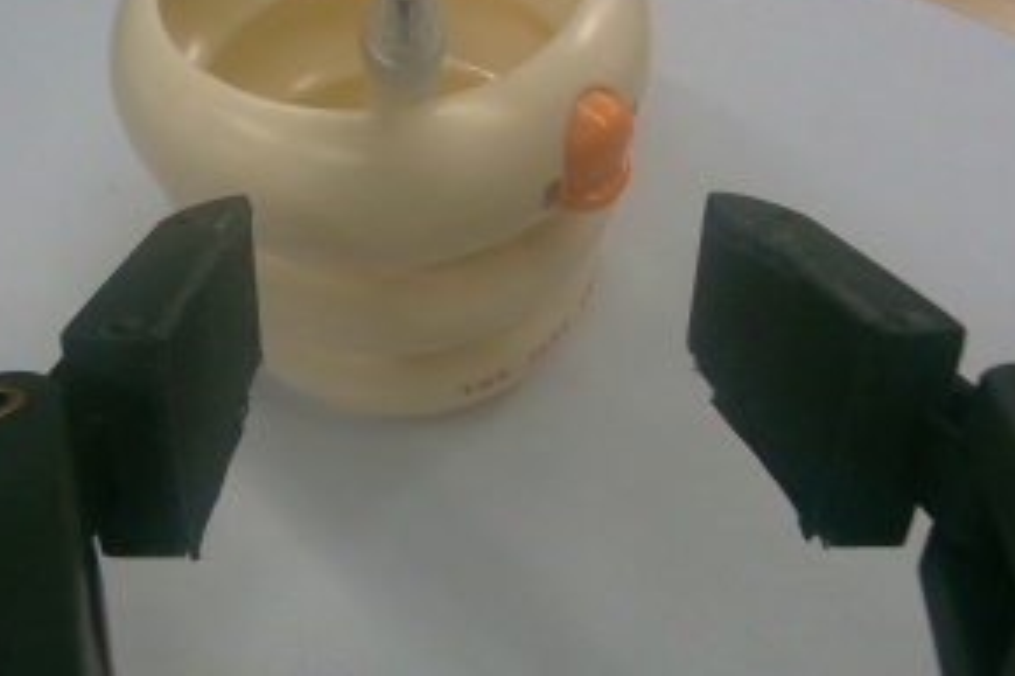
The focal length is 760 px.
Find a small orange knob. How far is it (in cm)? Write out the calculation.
Pixel: (600, 124)
Endpoints: (589, 208), (607, 93)
Apparent size = sqrt((607 - 589)^2 + (208 - 93)^2) = 116 px
True size: about 2.0 cm
Distance from the camera = focal length * true size / apparent size = 760 * 2.0 / 116 = 13.1 cm
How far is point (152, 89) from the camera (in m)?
0.131
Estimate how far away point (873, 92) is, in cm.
25.2
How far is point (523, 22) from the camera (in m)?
0.177
